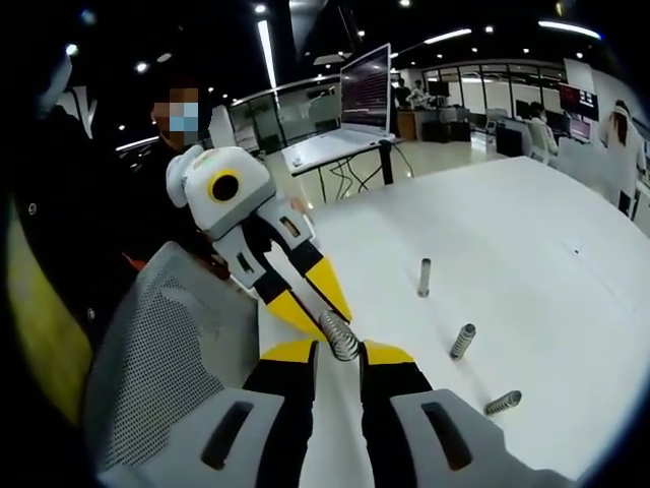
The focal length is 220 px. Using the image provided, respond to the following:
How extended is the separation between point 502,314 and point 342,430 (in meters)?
0.235

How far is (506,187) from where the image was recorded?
455mm

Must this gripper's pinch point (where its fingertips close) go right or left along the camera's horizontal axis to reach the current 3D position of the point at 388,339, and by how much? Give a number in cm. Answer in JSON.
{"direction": "right", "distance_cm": 6.2}

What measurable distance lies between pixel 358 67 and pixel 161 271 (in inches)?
26.97

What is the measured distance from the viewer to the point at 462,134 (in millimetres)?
3617

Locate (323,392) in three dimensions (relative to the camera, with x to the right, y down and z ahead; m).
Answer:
(-0.010, 0.157, 0.196)

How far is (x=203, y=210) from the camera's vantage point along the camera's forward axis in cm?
14.6

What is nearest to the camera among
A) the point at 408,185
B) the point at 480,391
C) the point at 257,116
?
the point at 480,391

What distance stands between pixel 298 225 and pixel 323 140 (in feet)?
1.747

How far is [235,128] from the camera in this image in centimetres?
472.9

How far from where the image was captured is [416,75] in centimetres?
397.9

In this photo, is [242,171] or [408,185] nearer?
[242,171]

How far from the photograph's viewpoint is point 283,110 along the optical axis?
464.5 centimetres

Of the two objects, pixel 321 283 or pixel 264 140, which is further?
pixel 264 140

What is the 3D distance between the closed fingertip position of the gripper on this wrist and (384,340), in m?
0.131

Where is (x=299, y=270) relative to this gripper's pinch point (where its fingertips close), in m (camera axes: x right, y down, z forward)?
(-0.030, -0.045, 0.035)

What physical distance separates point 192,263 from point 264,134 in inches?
228.65

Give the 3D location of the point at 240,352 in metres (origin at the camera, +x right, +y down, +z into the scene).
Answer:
(-0.127, 0.142, 0.250)

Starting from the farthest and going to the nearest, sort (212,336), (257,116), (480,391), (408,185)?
(257,116) → (408,185) → (212,336) → (480,391)

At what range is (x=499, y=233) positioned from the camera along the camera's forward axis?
324 millimetres

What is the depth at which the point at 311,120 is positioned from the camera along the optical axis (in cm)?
479.7

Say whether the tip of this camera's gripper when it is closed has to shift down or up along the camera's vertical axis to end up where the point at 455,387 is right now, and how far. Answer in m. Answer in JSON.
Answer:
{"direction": "down", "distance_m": 0.083}

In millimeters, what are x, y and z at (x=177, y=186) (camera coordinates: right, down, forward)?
(-132, -52, 141)

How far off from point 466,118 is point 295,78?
4294 mm

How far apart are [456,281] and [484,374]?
5.74 inches

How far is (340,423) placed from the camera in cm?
16.4

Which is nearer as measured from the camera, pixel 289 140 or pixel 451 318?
pixel 451 318
